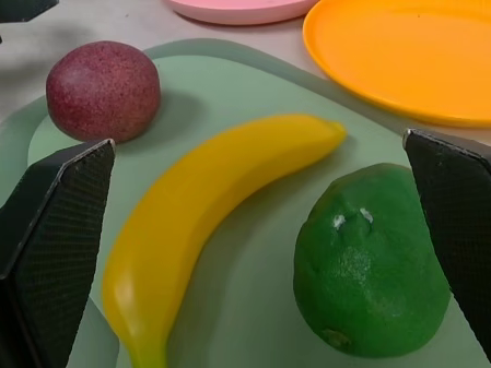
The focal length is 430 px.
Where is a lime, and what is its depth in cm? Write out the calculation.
Location: (369, 262)
Edges: (335, 180), (393, 356)
Apparent span = sqrt((393 - 335)**2 + (356 - 180)**2) = 185 px
Real span ~ 6.0 cm
Depth = focal length * real span / apparent span = 430 * 6.0 / 185 = 13.9 cm
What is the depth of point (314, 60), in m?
0.282
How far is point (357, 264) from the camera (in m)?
0.138
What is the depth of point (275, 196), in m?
0.215
